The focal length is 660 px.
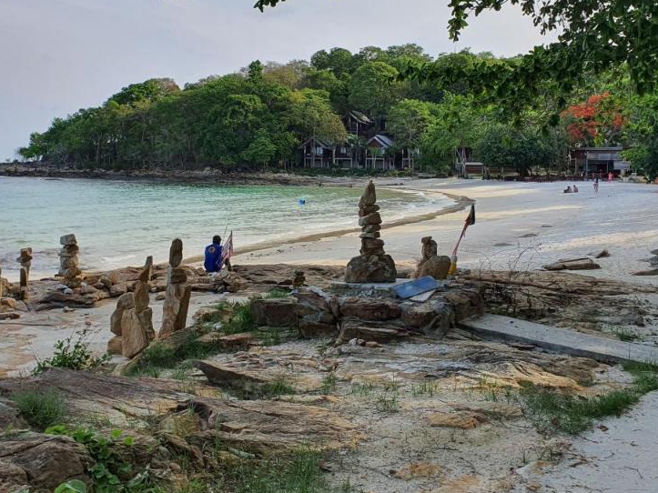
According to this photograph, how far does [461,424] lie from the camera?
16.7ft

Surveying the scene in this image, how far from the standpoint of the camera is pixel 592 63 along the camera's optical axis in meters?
5.71

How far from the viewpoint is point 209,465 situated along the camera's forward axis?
4.28m

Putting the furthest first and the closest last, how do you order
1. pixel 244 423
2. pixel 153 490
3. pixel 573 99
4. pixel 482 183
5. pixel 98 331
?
1. pixel 482 183
2. pixel 98 331
3. pixel 573 99
4. pixel 244 423
5. pixel 153 490

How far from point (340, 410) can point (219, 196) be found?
2262 inches

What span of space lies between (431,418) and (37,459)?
2840 millimetres

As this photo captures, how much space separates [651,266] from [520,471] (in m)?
12.3

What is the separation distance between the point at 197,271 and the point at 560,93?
12256 millimetres

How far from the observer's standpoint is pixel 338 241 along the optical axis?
25729 mm

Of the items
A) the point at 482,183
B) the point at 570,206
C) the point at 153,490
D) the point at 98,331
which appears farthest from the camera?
the point at 482,183

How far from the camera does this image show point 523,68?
655 cm

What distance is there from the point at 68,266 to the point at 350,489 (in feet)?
47.2

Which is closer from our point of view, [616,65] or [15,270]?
[616,65]

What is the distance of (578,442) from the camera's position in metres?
4.76

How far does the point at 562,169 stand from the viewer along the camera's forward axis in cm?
7721

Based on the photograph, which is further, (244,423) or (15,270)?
(15,270)

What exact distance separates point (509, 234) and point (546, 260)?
8191 millimetres

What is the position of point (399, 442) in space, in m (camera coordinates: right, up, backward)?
(0.51, -1.40, -4.79)

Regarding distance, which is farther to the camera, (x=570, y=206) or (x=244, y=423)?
(x=570, y=206)

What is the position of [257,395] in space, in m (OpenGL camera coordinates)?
(-0.64, -1.33, -6.04)

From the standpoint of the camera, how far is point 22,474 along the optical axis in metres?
3.55

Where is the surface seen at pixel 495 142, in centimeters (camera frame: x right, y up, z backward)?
(1749, 1094, -6806)

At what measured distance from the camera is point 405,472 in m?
4.27
